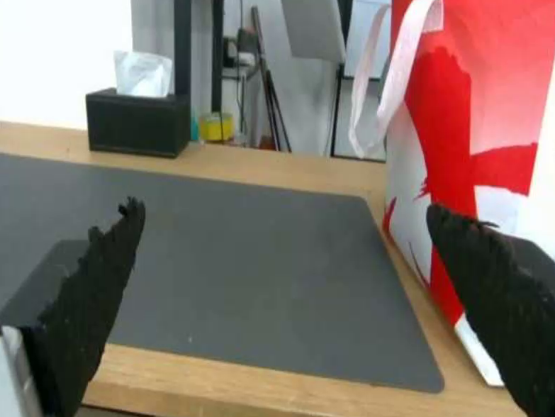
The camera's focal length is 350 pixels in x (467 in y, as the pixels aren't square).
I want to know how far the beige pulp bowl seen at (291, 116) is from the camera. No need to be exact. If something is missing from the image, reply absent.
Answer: absent
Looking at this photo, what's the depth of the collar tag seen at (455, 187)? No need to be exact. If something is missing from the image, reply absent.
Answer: absent
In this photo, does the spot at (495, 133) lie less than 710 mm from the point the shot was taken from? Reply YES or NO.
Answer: YES
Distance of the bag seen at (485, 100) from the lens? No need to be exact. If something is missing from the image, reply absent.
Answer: 292 mm
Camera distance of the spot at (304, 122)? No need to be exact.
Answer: 2963 mm
